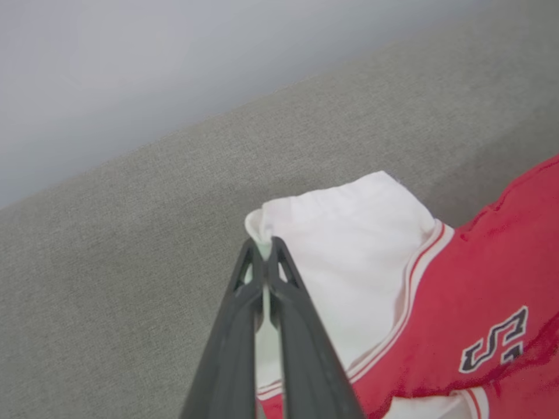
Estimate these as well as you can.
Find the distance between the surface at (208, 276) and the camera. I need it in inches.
9.8
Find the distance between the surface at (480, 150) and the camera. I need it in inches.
12.2
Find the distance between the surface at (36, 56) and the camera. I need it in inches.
10.8
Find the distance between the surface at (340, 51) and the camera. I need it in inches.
18.1
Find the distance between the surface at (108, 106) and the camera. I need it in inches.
14.5
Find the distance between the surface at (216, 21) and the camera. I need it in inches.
12.8
